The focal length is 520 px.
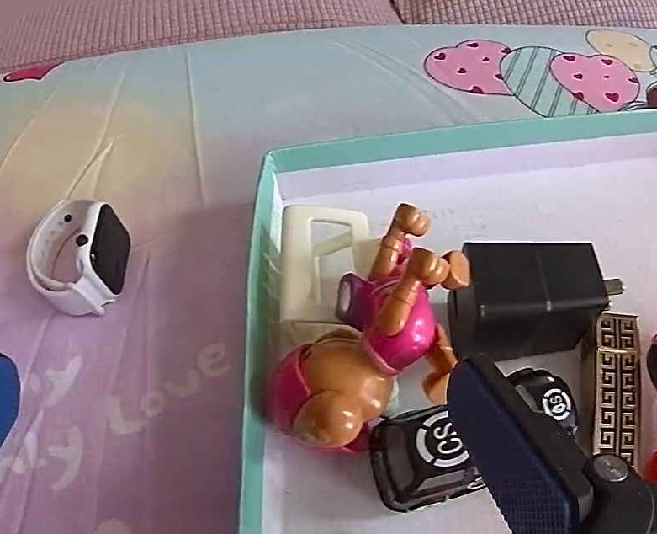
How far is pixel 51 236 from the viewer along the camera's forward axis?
229 millimetres

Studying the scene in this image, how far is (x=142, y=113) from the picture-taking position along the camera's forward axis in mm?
290

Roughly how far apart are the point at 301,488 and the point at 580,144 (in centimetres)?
19.6

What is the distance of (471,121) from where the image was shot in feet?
0.88

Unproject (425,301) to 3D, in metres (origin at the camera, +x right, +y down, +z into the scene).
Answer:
(0.030, 0.011, 0.158)

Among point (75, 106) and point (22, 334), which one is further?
point (75, 106)

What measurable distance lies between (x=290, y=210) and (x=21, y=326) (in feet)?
0.46

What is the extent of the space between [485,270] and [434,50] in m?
0.20

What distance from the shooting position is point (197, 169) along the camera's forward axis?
26.0cm

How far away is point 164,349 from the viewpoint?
0.20 m

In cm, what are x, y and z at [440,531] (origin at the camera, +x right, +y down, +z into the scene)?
(4.1, 9.0, 15.7)

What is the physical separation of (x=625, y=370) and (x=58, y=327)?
23.6 cm

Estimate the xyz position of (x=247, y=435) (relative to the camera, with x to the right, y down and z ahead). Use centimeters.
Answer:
(-2.4, 5.3, 15.7)

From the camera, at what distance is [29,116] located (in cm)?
29.9

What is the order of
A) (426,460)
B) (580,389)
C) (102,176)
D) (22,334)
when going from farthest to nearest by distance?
(102,176), (22,334), (580,389), (426,460)

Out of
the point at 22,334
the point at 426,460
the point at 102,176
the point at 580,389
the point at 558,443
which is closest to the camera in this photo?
the point at 558,443

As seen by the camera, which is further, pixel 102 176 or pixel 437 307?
pixel 102 176

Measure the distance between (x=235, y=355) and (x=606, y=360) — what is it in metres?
0.14

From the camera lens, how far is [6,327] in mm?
212

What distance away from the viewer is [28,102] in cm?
30.9

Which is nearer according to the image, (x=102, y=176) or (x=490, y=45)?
(x=102, y=176)

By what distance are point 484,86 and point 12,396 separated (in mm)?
282

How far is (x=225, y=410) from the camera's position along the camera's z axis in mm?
189
